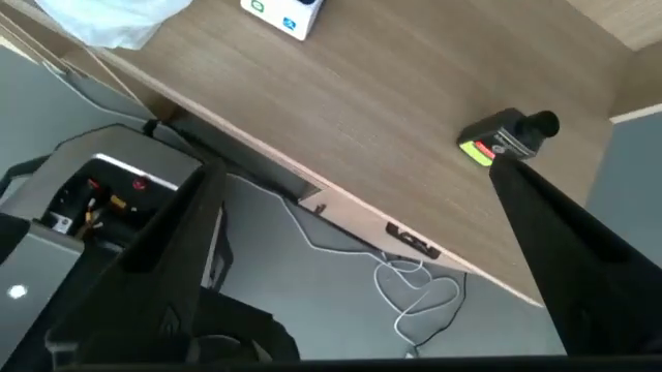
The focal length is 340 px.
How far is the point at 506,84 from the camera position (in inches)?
22.02

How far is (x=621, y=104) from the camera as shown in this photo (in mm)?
585

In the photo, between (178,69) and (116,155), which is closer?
(178,69)

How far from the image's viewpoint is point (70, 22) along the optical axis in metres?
0.40

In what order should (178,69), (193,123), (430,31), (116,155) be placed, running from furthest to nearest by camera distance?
(193,123), (116,155), (430,31), (178,69)

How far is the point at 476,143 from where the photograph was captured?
1.594 ft

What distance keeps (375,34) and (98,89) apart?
3.170ft

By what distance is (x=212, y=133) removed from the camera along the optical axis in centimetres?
109.4

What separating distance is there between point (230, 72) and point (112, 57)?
0.15 m

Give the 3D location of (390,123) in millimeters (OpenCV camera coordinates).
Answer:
(87, -90, 491)

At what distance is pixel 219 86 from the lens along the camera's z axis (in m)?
0.45

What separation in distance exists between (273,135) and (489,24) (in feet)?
1.39

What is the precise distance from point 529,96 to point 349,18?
332mm

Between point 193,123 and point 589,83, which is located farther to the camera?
point 193,123

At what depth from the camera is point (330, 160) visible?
464mm

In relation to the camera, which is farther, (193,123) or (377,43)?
(193,123)

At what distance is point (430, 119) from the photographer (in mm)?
508

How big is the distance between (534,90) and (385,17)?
289mm

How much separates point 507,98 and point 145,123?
1020 millimetres

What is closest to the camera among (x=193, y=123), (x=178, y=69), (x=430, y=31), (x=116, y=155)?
(x=178, y=69)

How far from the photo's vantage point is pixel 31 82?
39.37 inches

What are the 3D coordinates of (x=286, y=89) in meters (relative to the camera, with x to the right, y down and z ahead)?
(-0.061, -0.132, 0.464)

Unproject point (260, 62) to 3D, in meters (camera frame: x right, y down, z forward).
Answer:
(-0.096, -0.168, 0.460)
